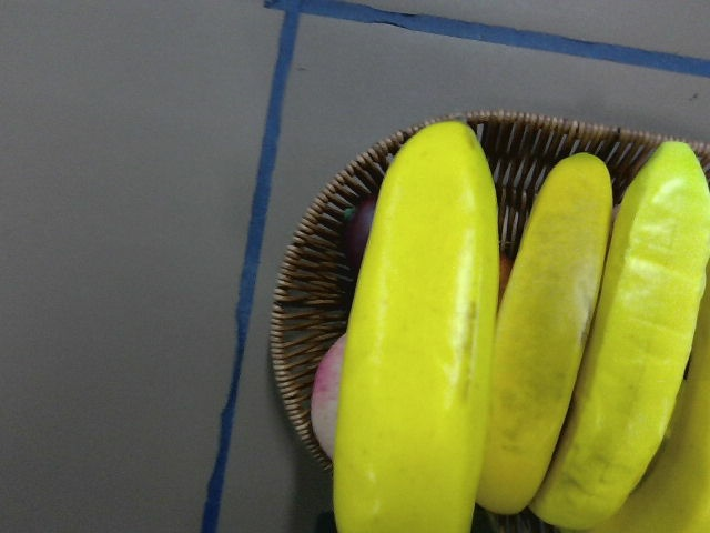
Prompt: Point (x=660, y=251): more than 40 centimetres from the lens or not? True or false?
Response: False.

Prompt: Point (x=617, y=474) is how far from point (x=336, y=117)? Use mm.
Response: 234

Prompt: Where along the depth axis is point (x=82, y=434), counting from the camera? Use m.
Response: 0.331

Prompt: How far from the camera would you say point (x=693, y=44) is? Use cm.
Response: 29.8

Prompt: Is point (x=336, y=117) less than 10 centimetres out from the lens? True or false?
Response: False.

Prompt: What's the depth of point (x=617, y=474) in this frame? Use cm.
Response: 20.3

